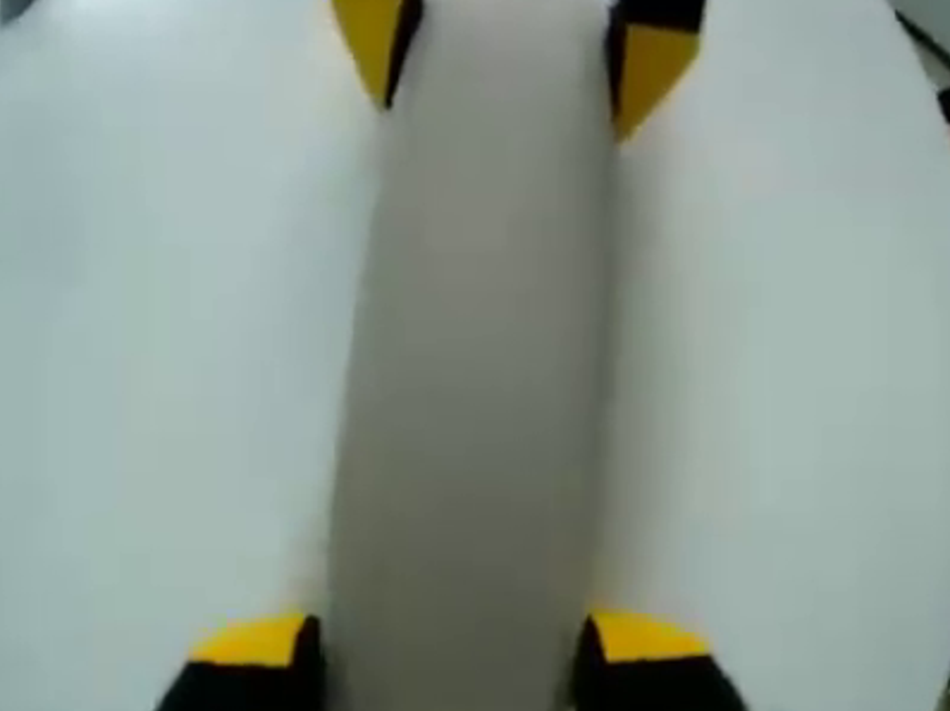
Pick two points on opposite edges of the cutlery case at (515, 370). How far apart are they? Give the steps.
True size: about 5.4 cm
Edge pixels: (350, 357), (607, 378)
Apparent size = sqrt((607 - 350)^2 + (378 - 357)^2) = 258 px
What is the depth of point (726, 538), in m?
0.125
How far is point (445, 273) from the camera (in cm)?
9.7
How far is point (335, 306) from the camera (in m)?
0.132
